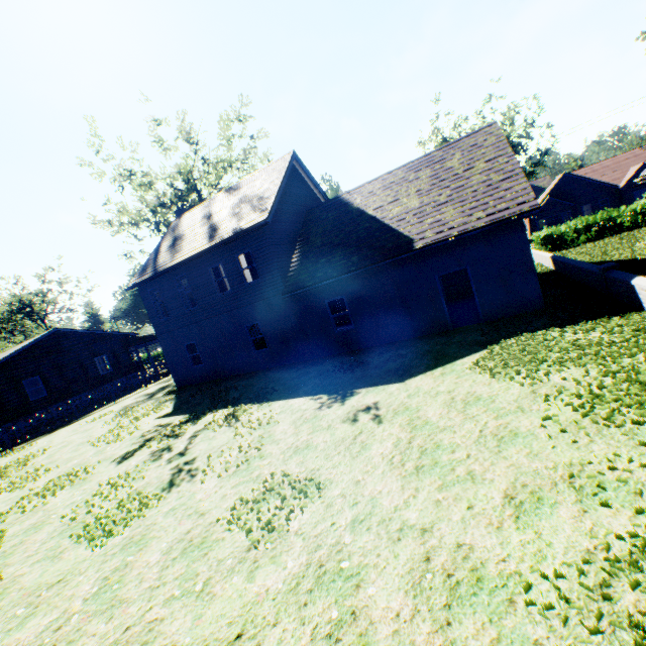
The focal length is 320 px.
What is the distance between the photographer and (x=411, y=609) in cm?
310

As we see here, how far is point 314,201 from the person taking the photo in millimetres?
21078

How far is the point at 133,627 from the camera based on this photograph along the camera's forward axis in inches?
154

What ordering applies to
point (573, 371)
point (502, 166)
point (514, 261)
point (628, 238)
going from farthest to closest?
point (628, 238) → point (502, 166) → point (514, 261) → point (573, 371)

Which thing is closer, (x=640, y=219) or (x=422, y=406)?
(x=422, y=406)

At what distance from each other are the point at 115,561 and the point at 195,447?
3.94 meters

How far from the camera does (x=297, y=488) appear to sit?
5656 mm

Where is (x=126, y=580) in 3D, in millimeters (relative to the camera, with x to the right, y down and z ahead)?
(-2892, 3799, 4758)

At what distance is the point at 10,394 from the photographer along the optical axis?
2275 cm

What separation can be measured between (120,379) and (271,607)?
102 feet

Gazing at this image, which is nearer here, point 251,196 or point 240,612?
point 240,612

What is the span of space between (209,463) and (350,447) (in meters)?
3.58

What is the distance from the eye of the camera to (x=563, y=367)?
678 centimetres

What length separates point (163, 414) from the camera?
14.7 m

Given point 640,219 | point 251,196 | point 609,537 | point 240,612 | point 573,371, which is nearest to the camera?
point 609,537

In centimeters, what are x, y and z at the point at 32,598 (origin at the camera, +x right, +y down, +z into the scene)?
(-455, 431, 507)

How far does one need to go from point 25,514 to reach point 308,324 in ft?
36.6

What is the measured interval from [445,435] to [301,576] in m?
3.26

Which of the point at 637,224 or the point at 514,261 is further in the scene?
the point at 637,224

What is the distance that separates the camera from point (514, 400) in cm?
617

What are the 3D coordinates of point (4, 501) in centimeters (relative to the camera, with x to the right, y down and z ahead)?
(-988, 553, 1002)

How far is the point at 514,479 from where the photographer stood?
13.9 feet

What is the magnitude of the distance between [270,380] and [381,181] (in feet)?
38.3
